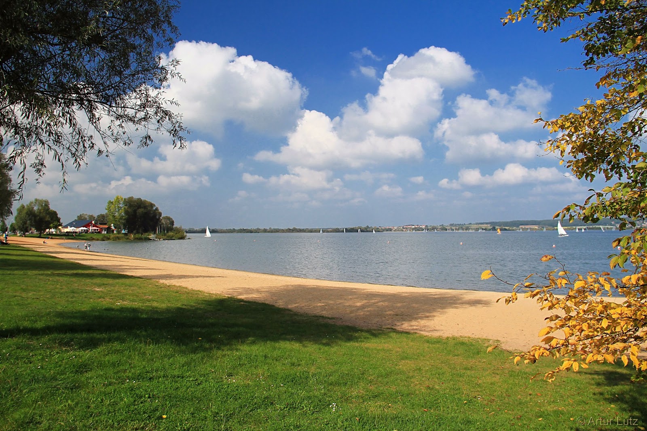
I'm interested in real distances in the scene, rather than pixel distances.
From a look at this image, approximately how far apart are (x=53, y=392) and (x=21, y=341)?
226 centimetres

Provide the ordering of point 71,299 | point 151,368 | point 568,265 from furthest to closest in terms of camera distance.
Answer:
point 568,265
point 71,299
point 151,368

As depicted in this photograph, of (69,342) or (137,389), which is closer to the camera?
(137,389)

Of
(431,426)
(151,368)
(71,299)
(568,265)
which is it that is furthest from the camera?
(568,265)

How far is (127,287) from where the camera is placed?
16078 mm

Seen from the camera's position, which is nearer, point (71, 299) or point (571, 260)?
point (71, 299)

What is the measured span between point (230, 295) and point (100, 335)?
9657 mm

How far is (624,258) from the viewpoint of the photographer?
2.79 metres

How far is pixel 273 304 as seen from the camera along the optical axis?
51.6ft

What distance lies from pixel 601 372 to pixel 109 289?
52.2ft

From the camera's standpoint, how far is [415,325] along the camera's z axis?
508 inches

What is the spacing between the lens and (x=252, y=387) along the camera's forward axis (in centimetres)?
584

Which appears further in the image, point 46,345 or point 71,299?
point 71,299

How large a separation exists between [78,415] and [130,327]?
155 inches

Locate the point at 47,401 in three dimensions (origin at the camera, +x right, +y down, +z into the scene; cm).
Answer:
(-349, 235, 480)

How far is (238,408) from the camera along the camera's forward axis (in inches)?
204

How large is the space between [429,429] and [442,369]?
2868 mm

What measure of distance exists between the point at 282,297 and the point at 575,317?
1579 centimetres

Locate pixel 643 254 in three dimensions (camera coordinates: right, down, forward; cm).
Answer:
(267, 32, 317)

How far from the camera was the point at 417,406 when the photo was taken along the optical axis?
5.69 meters

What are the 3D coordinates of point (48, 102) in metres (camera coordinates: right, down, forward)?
(-5.64, -2.32, 7.79)

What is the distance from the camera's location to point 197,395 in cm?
539

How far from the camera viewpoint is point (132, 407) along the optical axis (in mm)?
4891
